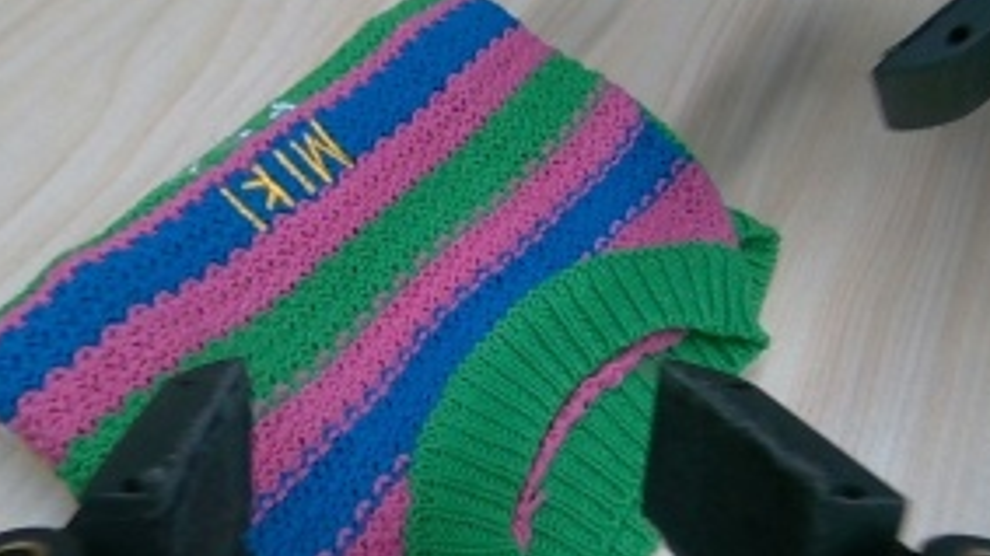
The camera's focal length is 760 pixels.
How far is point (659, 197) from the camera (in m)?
0.192
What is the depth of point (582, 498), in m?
0.160
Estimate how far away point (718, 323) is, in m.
0.176
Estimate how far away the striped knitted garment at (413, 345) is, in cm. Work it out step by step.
Real span ≈ 13.0 cm
Edges: (197, 161), (649, 547)
Apparent span = sqrt((649 - 197)^2 + (547 - 161)^2) = 594 px
Depth = focal length * real span / apparent span = 760 * 13.0 / 594 = 16.6 cm
